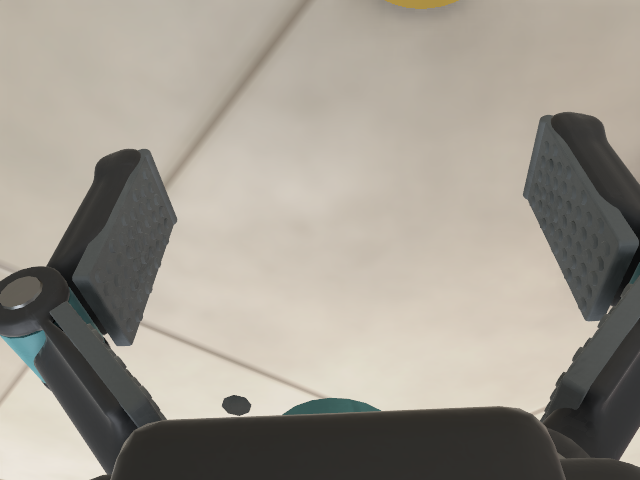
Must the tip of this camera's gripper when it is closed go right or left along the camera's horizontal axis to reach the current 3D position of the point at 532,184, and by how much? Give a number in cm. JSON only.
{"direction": "right", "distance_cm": 4.9}

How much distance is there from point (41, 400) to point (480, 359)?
33.7cm

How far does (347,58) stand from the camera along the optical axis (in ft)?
0.673

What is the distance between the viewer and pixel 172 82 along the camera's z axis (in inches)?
8.37

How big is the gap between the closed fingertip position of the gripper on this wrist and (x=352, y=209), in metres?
0.127

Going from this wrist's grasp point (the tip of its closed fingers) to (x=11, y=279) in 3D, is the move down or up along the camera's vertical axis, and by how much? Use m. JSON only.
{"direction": "down", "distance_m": 0.026}

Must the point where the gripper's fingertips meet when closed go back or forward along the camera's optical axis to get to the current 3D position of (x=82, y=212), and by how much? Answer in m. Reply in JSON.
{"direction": "back", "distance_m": 0.021}

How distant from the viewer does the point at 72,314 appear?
0.304 feet

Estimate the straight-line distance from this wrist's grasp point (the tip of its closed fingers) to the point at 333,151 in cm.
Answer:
10.4

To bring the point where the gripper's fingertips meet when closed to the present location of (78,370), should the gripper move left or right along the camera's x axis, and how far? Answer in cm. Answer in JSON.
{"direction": "left", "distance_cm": 4.6}

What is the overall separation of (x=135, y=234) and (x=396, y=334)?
246mm

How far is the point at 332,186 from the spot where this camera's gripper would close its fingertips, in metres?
0.116

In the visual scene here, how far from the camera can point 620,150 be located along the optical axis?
9.25 inches

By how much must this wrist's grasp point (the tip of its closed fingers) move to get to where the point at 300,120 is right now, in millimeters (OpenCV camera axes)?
(-15, -34, 90)

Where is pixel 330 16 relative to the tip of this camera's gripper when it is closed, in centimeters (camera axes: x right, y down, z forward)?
(-0.2, -6.6, 5.8)

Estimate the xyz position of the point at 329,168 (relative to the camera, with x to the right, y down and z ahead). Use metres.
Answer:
(0.005, -0.034, 0.243)

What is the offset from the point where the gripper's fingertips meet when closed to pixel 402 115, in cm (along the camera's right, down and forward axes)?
(3.0, -3.6, 8.8)

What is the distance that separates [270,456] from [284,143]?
0.680ft

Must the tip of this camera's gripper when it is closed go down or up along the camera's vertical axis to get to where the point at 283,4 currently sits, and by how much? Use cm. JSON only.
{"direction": "up", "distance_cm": 6.9}

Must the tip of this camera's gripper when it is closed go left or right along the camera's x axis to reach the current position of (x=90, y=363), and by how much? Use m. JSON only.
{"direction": "left", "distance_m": 0.044}
